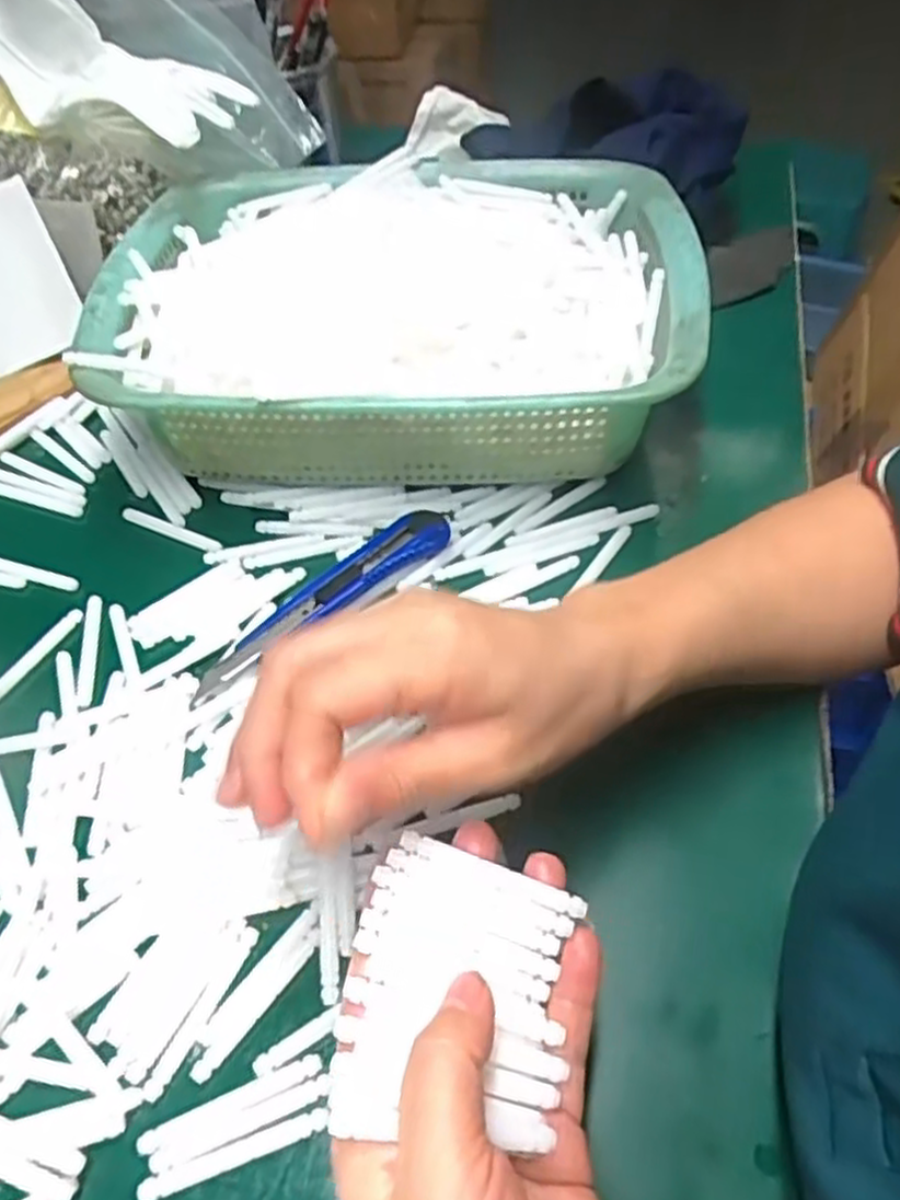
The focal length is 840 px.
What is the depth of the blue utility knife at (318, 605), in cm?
38.4
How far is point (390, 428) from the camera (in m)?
0.413
